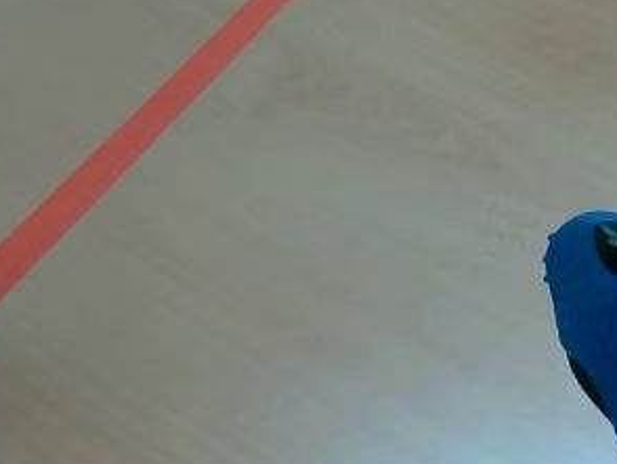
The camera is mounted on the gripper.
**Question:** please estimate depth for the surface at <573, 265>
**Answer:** The range from the camera to the surface at <573, 265> is 4.1 inches.

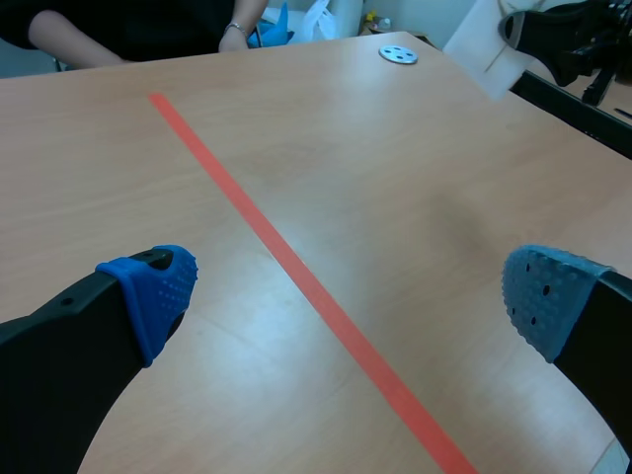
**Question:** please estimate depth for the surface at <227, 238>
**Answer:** The range from the camera to the surface at <227, 238> is 14.6 inches.

